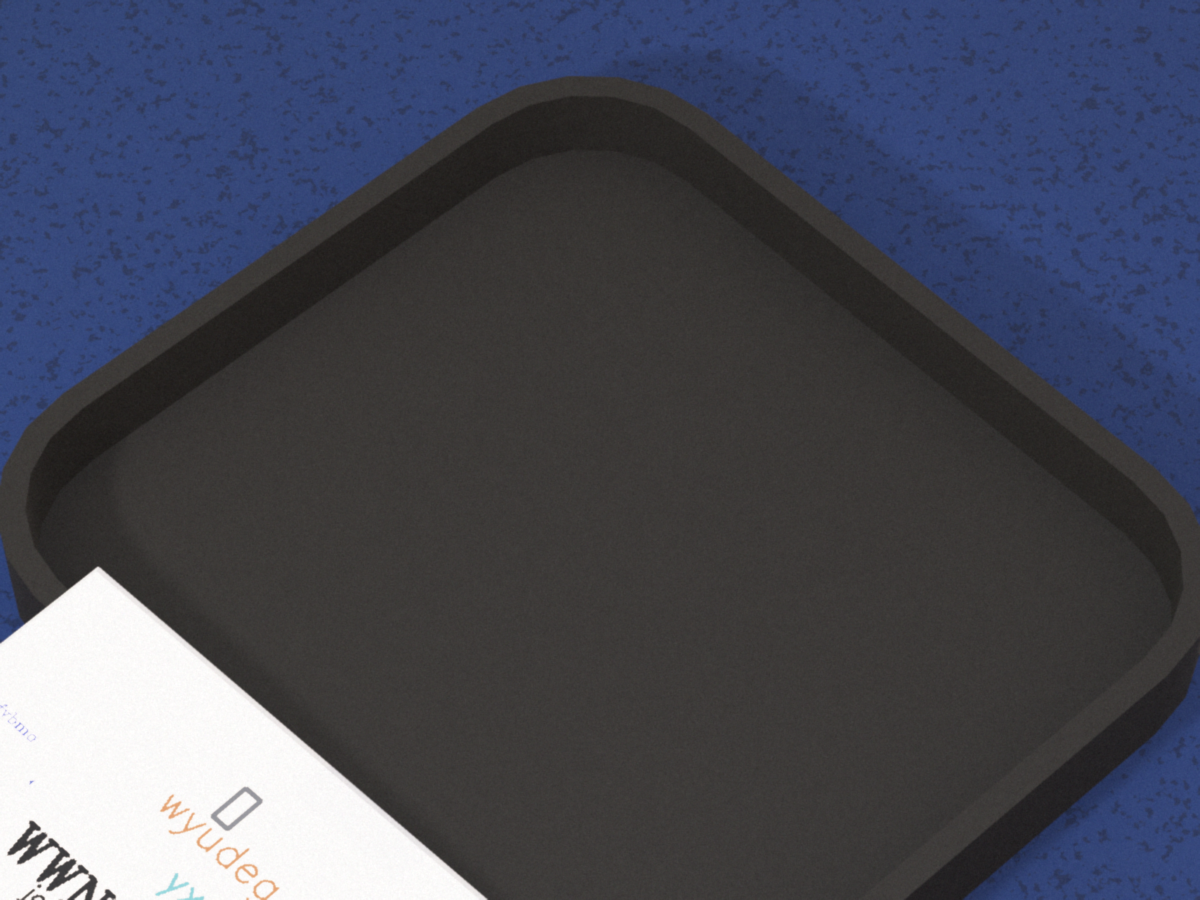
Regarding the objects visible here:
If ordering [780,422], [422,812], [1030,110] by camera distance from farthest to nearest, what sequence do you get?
[1030,110] > [780,422] > [422,812]

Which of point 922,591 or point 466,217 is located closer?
point 922,591

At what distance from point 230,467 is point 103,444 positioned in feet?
0.08

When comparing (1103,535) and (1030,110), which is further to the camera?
(1030,110)

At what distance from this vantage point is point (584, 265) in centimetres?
73.7

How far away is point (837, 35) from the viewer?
77.6 cm

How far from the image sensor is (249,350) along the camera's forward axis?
2.379 ft

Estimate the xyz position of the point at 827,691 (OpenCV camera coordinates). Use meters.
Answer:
(0.040, 0.042, 0.679)

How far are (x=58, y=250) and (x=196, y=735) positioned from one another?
41.2 centimetres

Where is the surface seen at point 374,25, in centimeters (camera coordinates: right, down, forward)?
(-4.5, -8.5, 77.8)

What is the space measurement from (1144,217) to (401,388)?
14.9 centimetres

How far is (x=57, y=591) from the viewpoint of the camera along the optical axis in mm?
673

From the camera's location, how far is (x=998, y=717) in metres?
0.68

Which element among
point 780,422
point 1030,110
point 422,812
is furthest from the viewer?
point 1030,110

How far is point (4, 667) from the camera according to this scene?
34.6 cm

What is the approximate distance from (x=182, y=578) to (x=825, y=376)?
125 mm

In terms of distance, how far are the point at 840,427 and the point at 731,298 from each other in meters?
0.04

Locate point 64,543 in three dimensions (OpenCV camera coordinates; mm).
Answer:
(-97, 17, 699)

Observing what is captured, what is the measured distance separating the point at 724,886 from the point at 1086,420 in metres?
0.11

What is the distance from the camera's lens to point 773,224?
28.85 inches

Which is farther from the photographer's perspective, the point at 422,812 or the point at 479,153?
the point at 479,153

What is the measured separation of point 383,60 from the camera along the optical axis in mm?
772

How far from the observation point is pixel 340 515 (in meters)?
0.70
